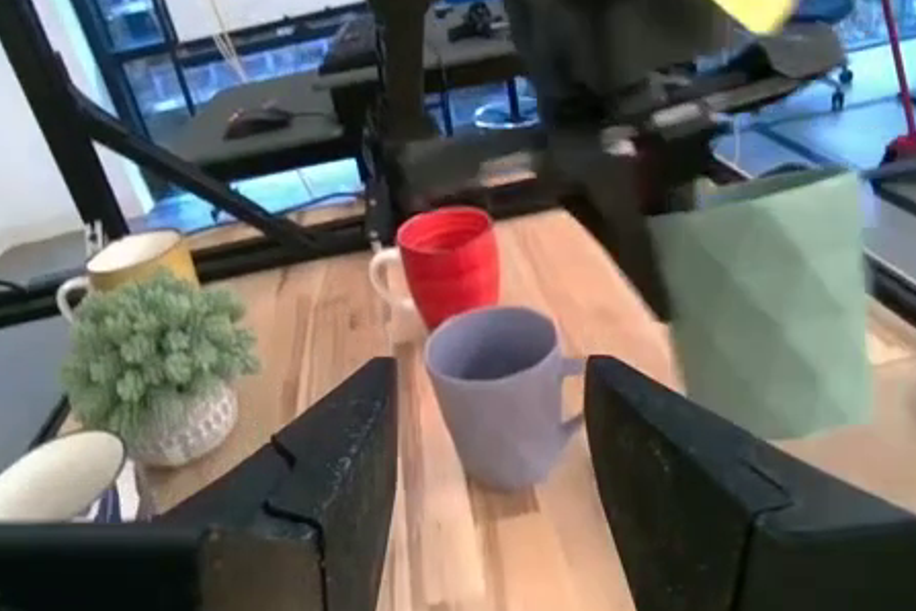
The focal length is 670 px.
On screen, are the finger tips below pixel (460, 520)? no
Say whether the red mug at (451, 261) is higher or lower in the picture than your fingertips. higher
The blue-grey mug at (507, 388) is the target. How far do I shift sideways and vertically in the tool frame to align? right: 32 mm, down: 149 mm
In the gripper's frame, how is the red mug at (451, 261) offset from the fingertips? right: 3 mm, down: 131 mm, forward: 422 mm
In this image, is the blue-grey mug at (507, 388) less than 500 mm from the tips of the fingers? yes
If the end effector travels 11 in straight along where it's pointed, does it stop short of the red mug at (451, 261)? yes
